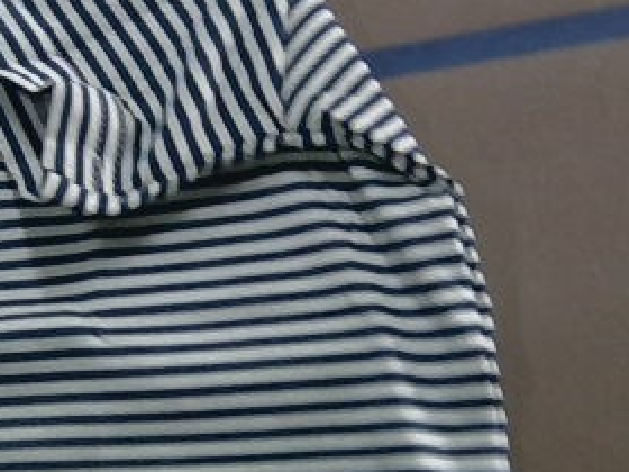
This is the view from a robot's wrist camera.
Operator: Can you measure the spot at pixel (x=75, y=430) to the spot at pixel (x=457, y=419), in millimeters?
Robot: They're about 103 millimeters apart.
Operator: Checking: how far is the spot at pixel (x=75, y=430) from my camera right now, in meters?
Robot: It's about 0.278 meters away.
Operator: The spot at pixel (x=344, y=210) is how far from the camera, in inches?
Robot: 11.4 inches.
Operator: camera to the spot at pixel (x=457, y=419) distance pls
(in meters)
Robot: About 0.266 meters.
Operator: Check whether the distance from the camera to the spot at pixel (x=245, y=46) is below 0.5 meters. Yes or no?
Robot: Yes
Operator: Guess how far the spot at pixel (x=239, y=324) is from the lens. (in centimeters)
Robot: About 28.3 centimeters from the camera.
